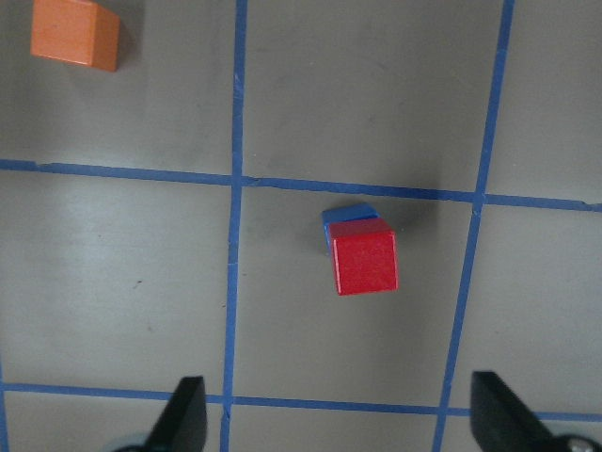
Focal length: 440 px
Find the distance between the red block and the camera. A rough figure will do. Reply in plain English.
Looks like 13 inches.
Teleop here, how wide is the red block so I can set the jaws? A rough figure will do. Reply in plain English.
About 2 inches across.
